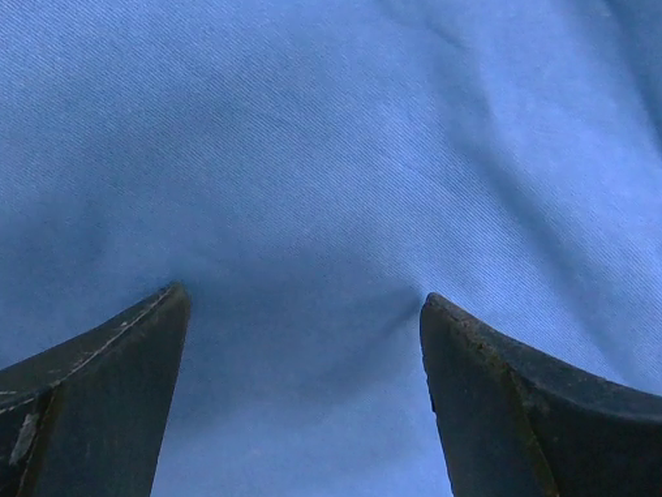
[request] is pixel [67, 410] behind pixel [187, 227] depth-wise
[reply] no
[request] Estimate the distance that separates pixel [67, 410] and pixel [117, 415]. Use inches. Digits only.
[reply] 0.9
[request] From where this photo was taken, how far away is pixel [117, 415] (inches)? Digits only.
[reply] 3.9
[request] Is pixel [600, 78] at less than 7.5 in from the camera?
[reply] yes
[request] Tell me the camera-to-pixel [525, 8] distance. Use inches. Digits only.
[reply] 4.7
